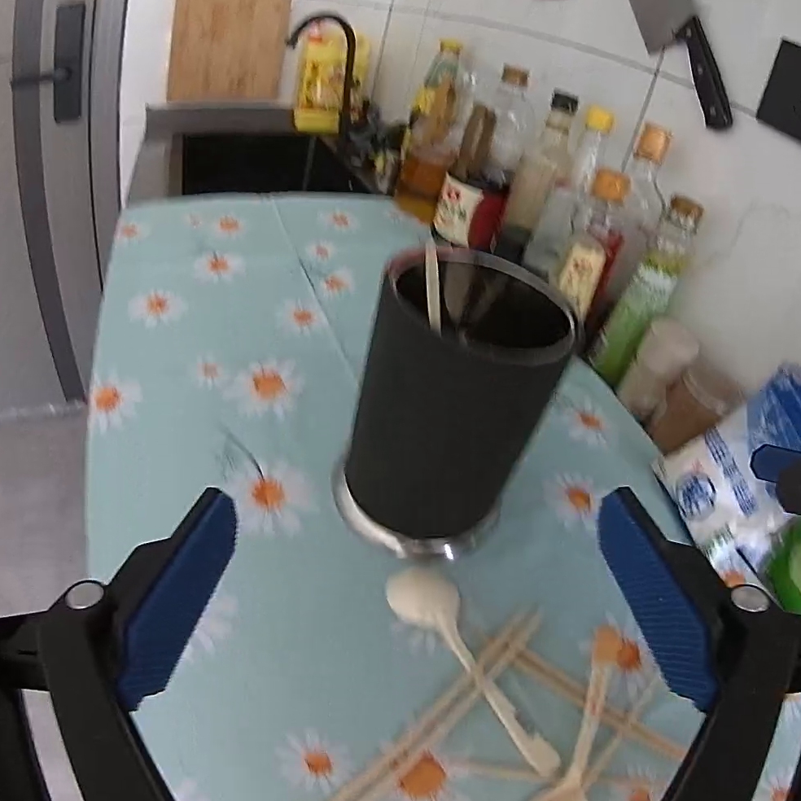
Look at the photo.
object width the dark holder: 9.6 cm
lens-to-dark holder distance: 23.3 cm
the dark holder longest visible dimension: 18.9 cm
